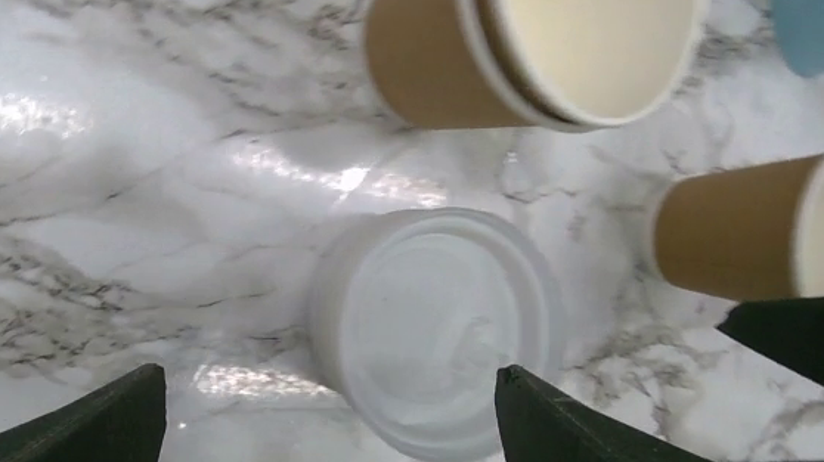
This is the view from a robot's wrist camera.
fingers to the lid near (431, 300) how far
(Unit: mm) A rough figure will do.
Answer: 84
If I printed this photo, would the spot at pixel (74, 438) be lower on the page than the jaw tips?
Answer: yes
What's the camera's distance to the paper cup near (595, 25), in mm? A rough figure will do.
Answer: 176
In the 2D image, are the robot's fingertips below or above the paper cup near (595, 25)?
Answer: below
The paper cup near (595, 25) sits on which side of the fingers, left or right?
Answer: right
